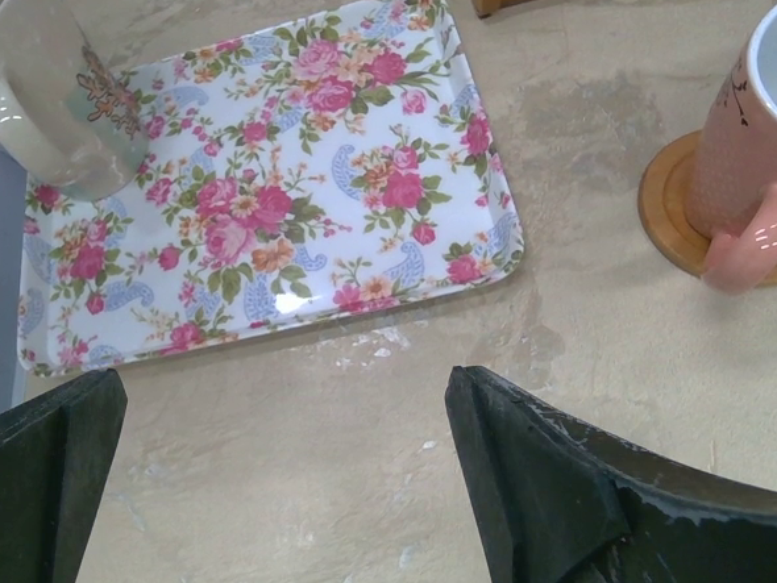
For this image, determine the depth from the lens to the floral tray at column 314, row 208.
33.9 cm
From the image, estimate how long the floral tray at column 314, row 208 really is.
29.6 cm
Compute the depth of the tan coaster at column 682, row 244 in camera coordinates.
28.1 cm
